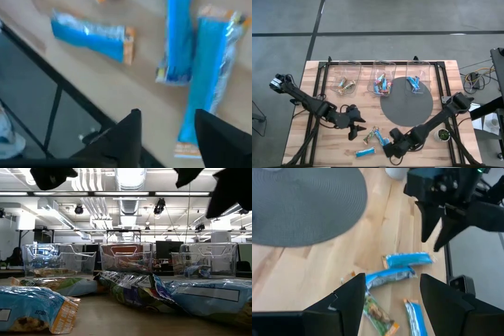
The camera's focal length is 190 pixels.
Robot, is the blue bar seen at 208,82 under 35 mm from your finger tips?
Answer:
No.
